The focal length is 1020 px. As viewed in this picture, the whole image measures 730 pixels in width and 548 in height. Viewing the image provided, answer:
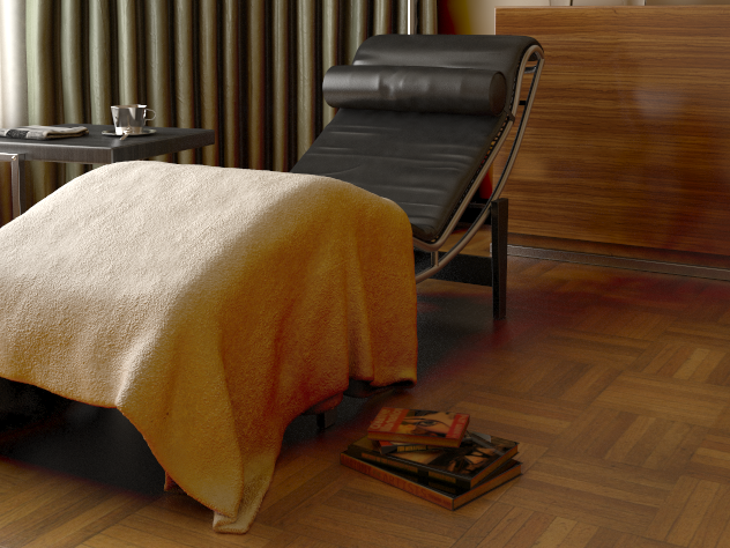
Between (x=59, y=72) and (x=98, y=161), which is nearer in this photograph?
(x=98, y=161)

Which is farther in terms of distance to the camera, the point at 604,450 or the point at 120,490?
the point at 604,450

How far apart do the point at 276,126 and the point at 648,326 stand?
1.72m

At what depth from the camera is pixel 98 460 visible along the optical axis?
2.04 metres

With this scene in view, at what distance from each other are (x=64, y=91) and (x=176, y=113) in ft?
1.31

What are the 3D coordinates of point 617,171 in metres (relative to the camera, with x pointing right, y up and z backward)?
(0.86, 0.34, -3.43)

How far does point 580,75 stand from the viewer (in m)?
3.42

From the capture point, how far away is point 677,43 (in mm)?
3226

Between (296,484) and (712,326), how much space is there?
1.44 m

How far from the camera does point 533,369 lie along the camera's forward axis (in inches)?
98.8

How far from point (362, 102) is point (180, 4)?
3.37 ft

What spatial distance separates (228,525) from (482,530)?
416mm

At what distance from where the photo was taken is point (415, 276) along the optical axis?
250cm

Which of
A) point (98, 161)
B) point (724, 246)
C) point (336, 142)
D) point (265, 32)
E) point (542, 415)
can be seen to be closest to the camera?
point (542, 415)

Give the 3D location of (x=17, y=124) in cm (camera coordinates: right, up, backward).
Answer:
(-125, 54, -369)

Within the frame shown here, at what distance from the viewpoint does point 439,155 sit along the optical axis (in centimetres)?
282

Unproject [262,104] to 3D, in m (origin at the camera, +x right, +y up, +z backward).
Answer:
(-0.39, 0.65, -3.88)

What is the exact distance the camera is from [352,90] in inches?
119

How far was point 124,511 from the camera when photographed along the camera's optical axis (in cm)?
184

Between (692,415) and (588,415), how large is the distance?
0.73 ft

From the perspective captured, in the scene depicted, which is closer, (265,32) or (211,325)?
(211,325)

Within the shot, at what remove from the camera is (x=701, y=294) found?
3167 millimetres

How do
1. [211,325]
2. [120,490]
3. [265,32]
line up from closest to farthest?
[211,325] < [120,490] < [265,32]
